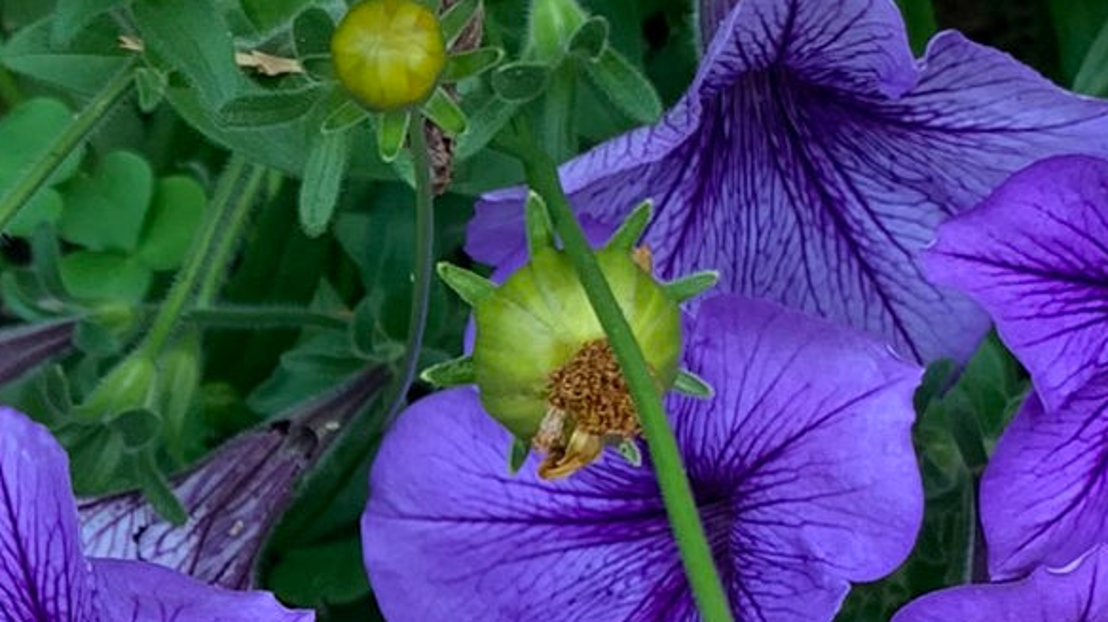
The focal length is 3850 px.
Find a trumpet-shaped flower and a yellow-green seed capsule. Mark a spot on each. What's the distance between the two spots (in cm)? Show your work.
Trumpet-shaped flower: at (828, 154), depth ≈ 37.7 cm
Yellow-green seed capsule: at (568, 353), depth ≈ 32.1 cm
Offset in the image plane ≈ 3.2 cm
Depth offset = 37.7 - 32.1 = 5.6 cm
Distance = √(offset in the image plane² + depth offset²) = √(3.2² + 5.6²) = 6.4 cm
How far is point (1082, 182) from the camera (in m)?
0.35
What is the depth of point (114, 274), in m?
0.41
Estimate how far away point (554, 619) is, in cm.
36.0
